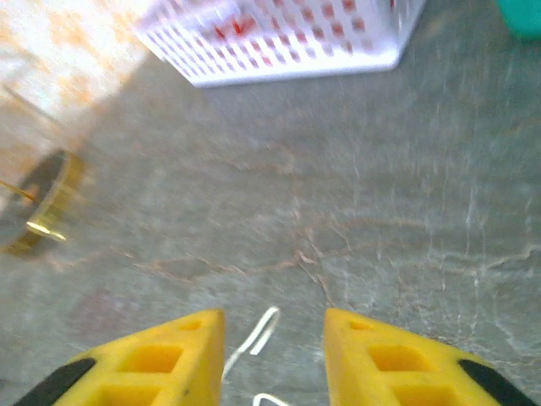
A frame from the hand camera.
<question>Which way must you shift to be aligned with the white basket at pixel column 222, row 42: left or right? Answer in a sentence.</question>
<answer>Measured against the claw, the white basket at pixel column 222, row 42 lies left.</answer>
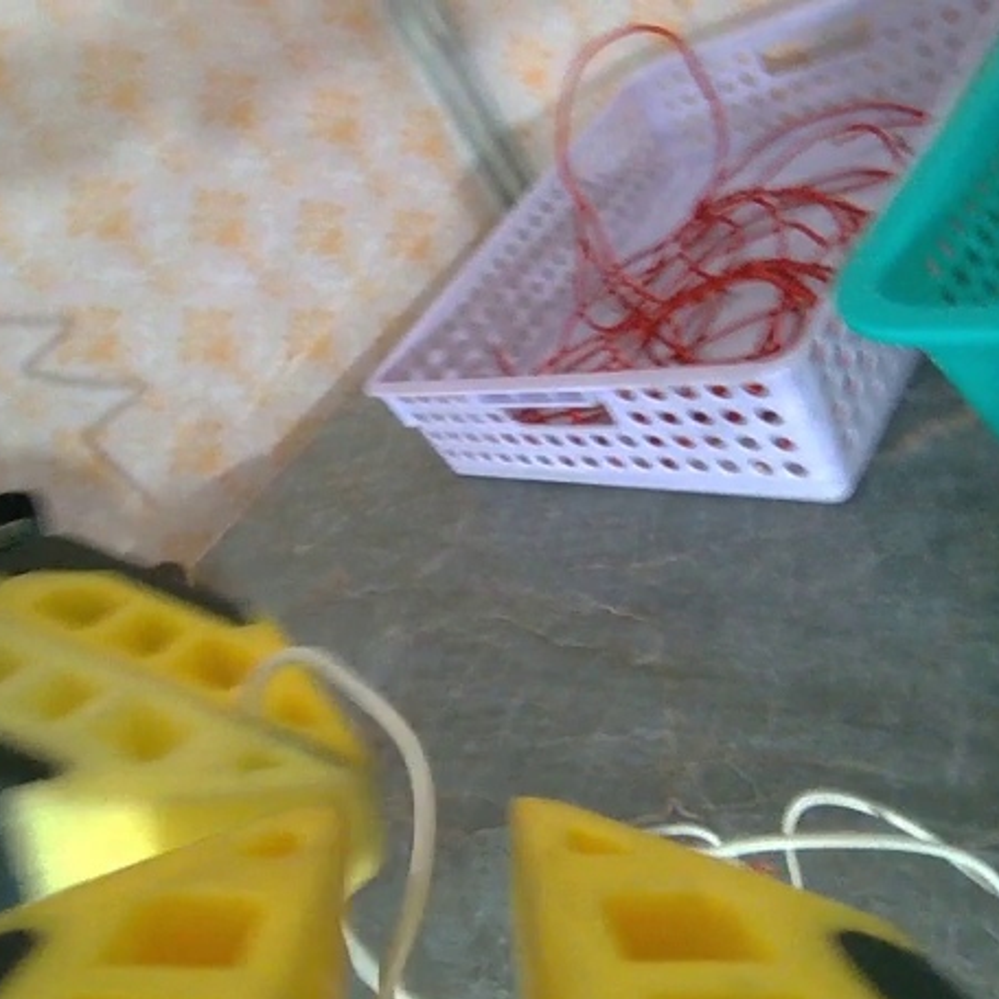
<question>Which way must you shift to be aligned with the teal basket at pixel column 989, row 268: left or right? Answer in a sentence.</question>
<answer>Measured against the claw, the teal basket at pixel column 989, row 268 lies right.</answer>
